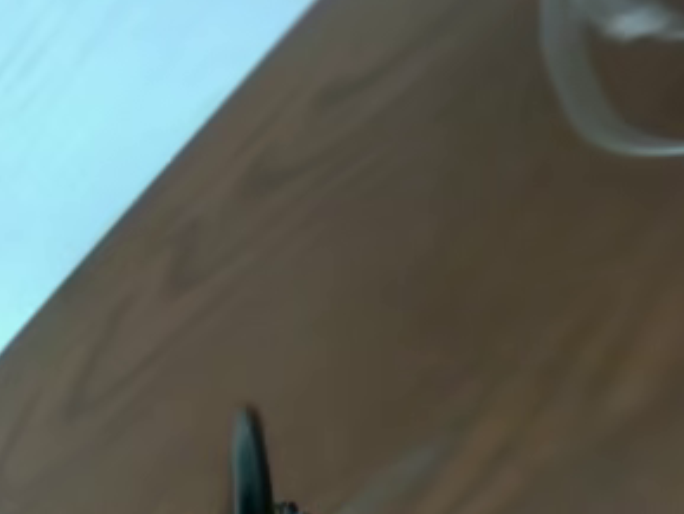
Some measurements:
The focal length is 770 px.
Query: depth of the spot at [550, 325]
Measure in cm.
Result: about 41.3 cm
Query: The spot at [76, 325] closer than 30 cm to the lens?
Result: nope
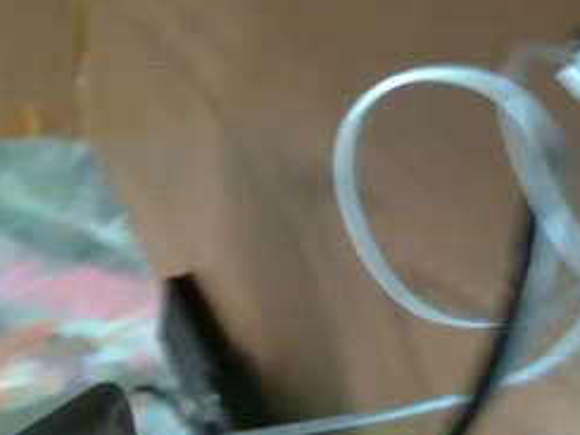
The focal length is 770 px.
Query: depth of the spot at [177, 248]
Measure in cm.
Result: about 65.8 cm
Query: The spot at [341, 348] closer than 80 cm to the lens?
Result: yep
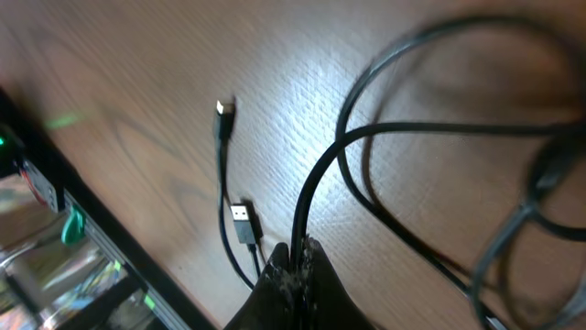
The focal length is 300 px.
Query: depth of the spot at [113, 108]
Measure in cm.
Result: about 26.9 cm
Query: The spot at [483, 191] closer than 31 cm to the lens?
Result: yep
